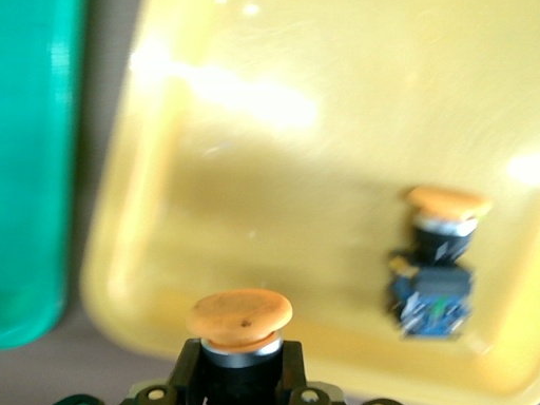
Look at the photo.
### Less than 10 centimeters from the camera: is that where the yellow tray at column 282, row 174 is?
No.

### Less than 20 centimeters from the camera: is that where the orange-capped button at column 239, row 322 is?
Yes.

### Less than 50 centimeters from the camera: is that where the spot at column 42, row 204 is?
Yes.

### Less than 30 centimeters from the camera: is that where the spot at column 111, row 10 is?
Yes.

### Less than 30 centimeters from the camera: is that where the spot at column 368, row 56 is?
Yes.

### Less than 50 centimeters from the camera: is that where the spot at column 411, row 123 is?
Yes.

